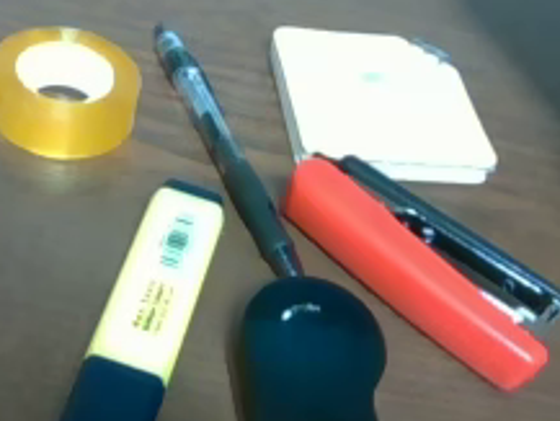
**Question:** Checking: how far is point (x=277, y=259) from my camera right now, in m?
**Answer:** 0.283 m

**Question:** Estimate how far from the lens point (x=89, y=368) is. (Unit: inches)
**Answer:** 8.8 in

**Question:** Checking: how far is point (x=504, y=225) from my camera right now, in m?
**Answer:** 0.339 m

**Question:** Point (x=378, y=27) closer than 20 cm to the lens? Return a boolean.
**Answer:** False

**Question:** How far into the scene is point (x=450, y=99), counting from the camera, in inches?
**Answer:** 14.4 in

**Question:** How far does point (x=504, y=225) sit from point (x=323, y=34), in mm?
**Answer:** 112 mm

